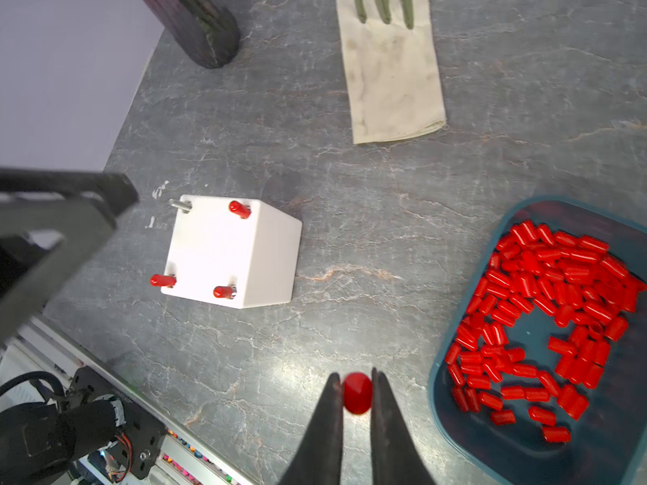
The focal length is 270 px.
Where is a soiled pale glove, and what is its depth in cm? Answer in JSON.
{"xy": [390, 64], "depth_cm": 38.4}
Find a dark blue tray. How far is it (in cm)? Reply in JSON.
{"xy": [509, 452], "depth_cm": 28.4}
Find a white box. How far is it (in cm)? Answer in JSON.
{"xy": [226, 249], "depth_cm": 29.2}
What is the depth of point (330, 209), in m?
0.389
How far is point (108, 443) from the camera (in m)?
0.392
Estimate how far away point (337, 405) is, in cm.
8.6
